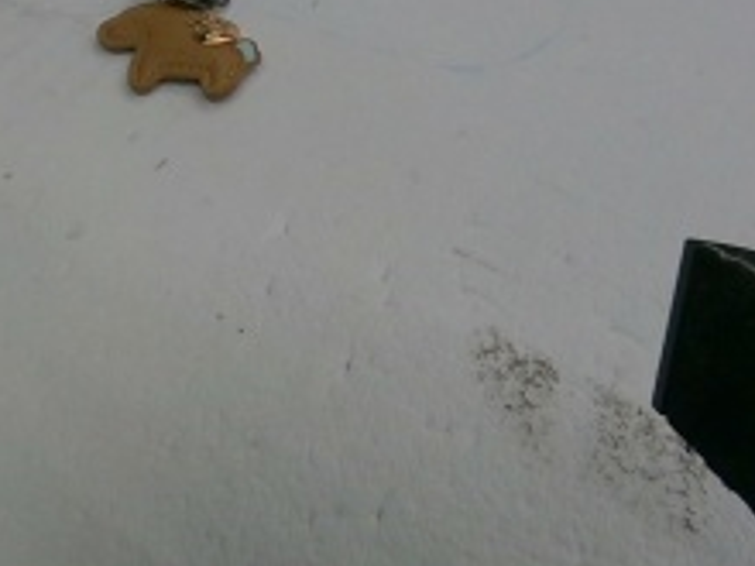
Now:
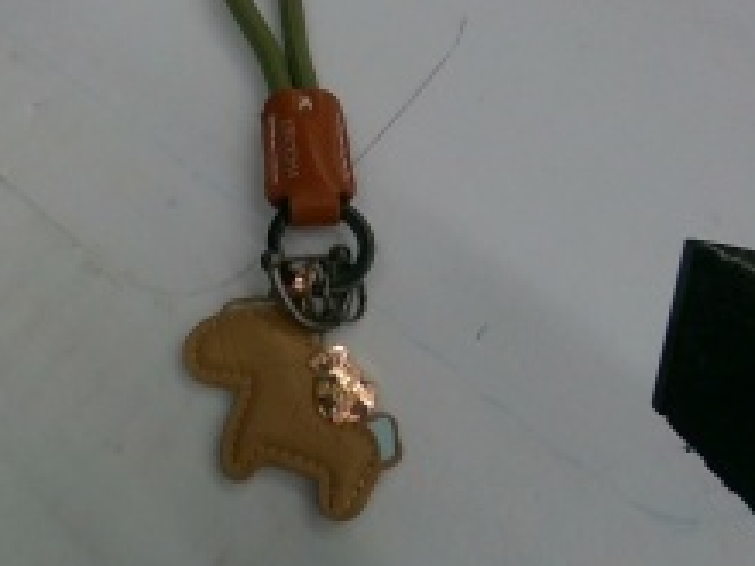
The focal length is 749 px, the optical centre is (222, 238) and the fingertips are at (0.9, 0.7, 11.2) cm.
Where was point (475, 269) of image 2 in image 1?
out of view
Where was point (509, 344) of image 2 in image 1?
[338, 5]
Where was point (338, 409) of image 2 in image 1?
[210, 37]
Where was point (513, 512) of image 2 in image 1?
[349, 82]
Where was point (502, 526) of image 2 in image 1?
[342, 89]
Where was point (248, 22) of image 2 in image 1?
out of view
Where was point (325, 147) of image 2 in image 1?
out of view
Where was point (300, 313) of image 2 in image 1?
out of view
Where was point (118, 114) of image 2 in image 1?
out of view
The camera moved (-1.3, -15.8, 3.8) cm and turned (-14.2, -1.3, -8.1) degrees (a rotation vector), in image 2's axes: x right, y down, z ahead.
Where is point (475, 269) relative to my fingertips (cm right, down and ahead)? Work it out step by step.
Same point in image 1: out of view, so can't triangulate
Depth ≈ 19.5 cm
Right of the camera = (x − centre x) × depth / focal length = (475 − 222) × 19.5 / 749 = 6.6 cm
Down from the camera = (y − centre y) × depth / focal length = (269 − 238) × 19.5 / 749 = 0.8 cm
Offset = (right, down, depth) − fingertips = (6.6, 0.8, 19.5) − (0.9, 0.7, 11.2) = (5.7, 0.1, 8.3) cm
Between the fingers? no
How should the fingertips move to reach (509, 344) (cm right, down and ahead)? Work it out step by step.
Same point in image 1: (338, 5)
Lens distortion: small
Without the rotation = (338, 5) rotated by (14.2, 1.3, 8.1) degrees = (420, -198)
Parallax in y = -198 − 344 = -542 px
Pixels from centre = -198 − 238 = -436 px
Depth = (focal length × move down − pixels from centre × move ahead) / parallax = (749 × (-15.8) − (-436) × 3.8) / (-542) = (-11834.2 − (-1656.8)) / (-542) = -10177.4 / (-542) = 18.8 cm
Right of the camera = (x − centre x) × depth / focal length = (509 − 222) × 18.8 / 749 = 7.2 cm
Down from the camera = (y − centre y) × depth / focal length = (344 − 238) × 18.8 / 749 = 2.7 cm
Offset = (right, down, depth) − fingertips = (7.2, 2.7, 18.8) − (0.9, 0.7, 11.2) = (6.3, 2.0, 7.6) cm
Between the fingers? no
